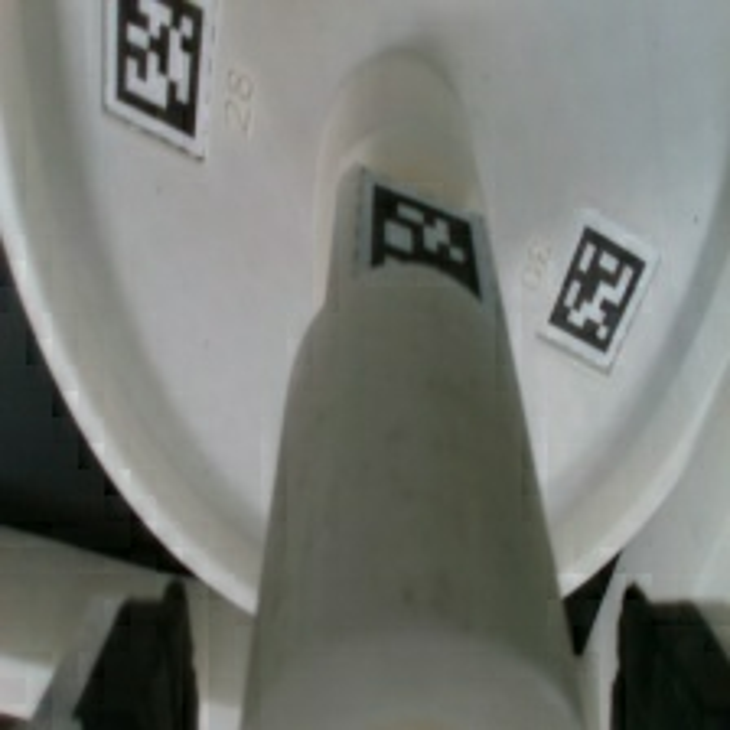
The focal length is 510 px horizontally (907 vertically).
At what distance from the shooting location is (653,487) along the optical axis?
166 millimetres

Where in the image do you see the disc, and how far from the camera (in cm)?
[131, 294], 15.3 cm

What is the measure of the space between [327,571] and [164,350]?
4.56 inches

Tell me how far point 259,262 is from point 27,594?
0.109 metres

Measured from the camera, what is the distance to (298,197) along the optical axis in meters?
0.144

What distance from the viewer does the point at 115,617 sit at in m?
0.076

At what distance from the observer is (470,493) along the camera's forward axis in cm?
6.8

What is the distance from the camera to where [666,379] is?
0.529 feet

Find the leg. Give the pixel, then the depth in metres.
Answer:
[392,457], 0.069 metres

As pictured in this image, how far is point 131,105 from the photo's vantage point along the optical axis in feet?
0.444

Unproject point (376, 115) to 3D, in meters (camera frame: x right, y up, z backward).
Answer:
(0.002, 0.035, -0.130)

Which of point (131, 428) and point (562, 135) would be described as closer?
point (562, 135)

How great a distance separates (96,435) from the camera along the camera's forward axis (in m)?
0.168

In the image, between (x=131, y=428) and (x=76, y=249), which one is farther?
(x=131, y=428)

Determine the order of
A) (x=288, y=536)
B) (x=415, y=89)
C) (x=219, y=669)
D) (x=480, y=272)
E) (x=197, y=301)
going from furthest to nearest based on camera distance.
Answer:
1. (x=219, y=669)
2. (x=197, y=301)
3. (x=415, y=89)
4. (x=480, y=272)
5. (x=288, y=536)

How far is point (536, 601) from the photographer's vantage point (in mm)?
66

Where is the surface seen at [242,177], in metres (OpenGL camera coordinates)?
(-0.035, 0.028, -0.142)

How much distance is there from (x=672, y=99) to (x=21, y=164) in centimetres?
17.1

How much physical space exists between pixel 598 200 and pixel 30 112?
0.497 feet
